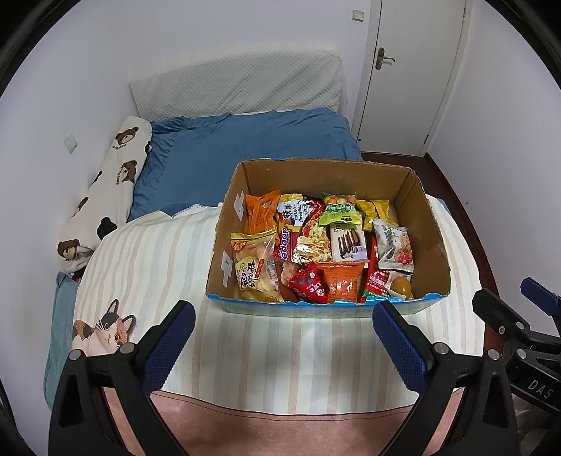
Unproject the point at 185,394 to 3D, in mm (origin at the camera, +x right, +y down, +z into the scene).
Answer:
(-159, 273, 256)

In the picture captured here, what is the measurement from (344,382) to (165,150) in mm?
1418

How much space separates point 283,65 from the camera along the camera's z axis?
115.2 cm

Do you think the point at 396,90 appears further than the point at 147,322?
Yes

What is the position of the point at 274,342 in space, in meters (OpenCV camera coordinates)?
(-0.010, 0.177, 0.305)

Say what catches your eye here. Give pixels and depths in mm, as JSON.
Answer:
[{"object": "chocolate biscuit pack", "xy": [348, 242], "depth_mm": 365}, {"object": "striped blanket", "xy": [157, 263], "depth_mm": 372}, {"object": "small red pouch", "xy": [310, 283], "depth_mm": 303}]

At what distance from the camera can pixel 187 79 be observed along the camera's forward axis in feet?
3.743

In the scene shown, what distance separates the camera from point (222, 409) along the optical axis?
24.6 centimetres

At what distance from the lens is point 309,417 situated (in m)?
0.239

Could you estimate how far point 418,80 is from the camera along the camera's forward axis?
119.2 centimetres

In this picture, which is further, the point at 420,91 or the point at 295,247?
the point at 420,91

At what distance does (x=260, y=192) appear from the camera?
44.4 cm

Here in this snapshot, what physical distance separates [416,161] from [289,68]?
1.511 meters

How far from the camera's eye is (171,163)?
1098 millimetres

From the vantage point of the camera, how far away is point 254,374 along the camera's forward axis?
0.278 metres

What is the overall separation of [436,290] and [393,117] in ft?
5.964

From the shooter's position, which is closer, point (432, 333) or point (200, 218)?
point (432, 333)

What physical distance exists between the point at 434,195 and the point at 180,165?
1974mm
